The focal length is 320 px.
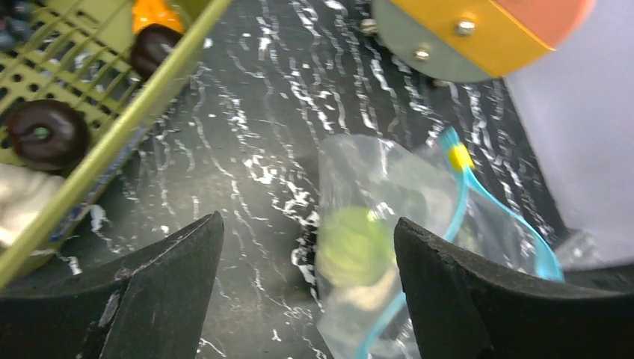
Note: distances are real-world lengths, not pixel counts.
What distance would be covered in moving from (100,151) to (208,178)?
183mm

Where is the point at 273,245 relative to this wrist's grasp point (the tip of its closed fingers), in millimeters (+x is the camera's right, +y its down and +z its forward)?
(-46, 60, 257)

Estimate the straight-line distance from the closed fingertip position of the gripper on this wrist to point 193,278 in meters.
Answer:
0.055

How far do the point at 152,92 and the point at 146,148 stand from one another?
0.159 meters

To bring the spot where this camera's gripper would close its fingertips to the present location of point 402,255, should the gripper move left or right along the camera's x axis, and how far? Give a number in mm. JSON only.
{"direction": "right", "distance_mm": 40}

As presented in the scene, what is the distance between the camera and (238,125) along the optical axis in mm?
410

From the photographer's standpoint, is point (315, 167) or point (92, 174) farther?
point (315, 167)

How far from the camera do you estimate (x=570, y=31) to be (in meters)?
0.373

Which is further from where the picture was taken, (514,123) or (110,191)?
(514,123)

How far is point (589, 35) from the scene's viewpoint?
20.69 inches

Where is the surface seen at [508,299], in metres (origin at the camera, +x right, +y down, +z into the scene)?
(0.038, 0.023, 0.062)

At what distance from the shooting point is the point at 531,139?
2.074 feet

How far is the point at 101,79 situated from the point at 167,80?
0.166 m

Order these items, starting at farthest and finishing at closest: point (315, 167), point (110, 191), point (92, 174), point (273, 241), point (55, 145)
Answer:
1. point (315, 167)
2. point (273, 241)
3. point (110, 191)
4. point (55, 145)
5. point (92, 174)

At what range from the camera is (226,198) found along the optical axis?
392 millimetres

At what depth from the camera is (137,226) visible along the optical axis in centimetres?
35.1

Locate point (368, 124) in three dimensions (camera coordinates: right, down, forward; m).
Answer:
(0.086, -0.087, 0.487)

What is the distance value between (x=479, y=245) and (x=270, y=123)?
0.988ft

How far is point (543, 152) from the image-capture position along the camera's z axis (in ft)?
2.075

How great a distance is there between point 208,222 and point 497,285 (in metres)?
0.105

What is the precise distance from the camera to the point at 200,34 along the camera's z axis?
0.803 feet

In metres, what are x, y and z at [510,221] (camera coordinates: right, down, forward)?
(0.124, 0.024, 0.199)

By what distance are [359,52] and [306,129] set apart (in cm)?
16.1

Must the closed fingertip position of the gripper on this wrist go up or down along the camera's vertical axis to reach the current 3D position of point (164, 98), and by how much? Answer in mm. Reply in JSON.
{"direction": "up", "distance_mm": 98}

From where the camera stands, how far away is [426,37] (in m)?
0.444

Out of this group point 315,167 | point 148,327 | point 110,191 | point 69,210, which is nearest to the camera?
point 148,327

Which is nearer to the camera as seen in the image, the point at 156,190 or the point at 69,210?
the point at 69,210
